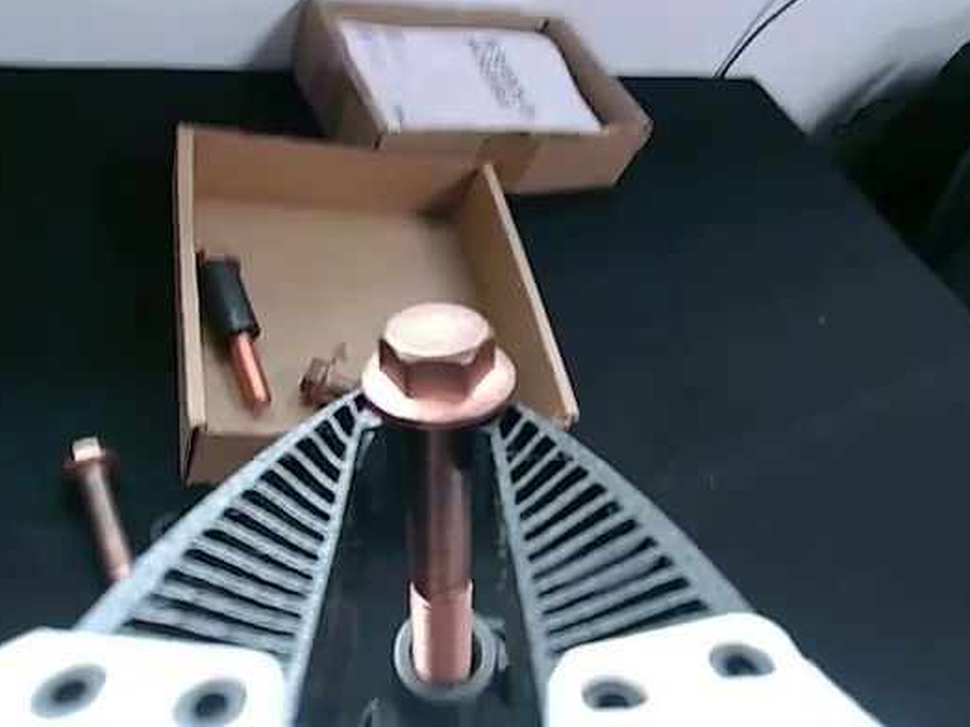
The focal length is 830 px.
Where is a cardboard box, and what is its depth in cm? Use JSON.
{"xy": [345, 235], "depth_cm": 42.0}
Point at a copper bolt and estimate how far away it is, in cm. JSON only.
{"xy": [89, 459], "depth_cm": 29.5}
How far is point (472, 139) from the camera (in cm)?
43.9
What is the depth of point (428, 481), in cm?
11.5
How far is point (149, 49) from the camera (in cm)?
43.3
